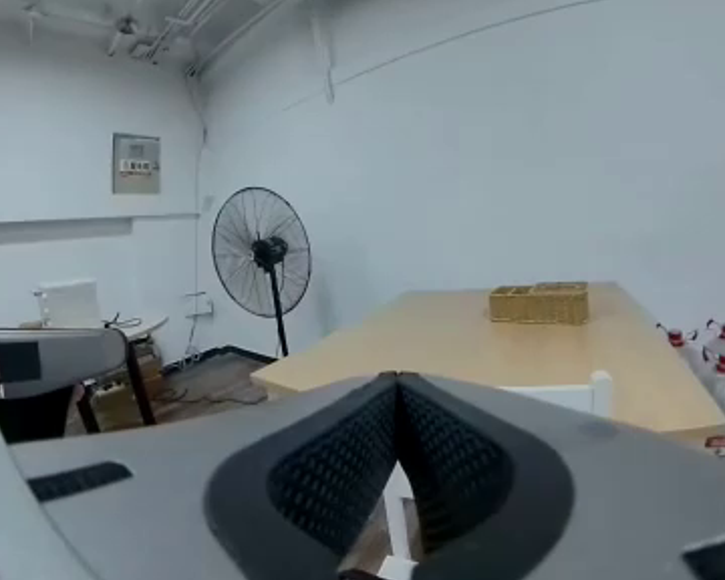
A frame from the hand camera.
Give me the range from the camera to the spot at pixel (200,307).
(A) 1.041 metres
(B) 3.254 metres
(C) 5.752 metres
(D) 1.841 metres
(B) 3.254 metres
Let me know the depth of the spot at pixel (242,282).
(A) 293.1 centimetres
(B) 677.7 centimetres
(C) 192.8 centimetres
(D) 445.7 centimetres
(C) 192.8 centimetres
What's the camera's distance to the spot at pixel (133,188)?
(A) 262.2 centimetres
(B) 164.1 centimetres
(A) 262.2 centimetres
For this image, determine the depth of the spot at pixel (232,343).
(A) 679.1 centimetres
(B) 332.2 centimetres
(B) 332.2 centimetres
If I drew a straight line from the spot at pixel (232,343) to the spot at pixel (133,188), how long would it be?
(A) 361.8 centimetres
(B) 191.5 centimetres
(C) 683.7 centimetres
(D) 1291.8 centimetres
(B) 191.5 centimetres
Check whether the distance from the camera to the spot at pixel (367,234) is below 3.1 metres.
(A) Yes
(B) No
(A) Yes
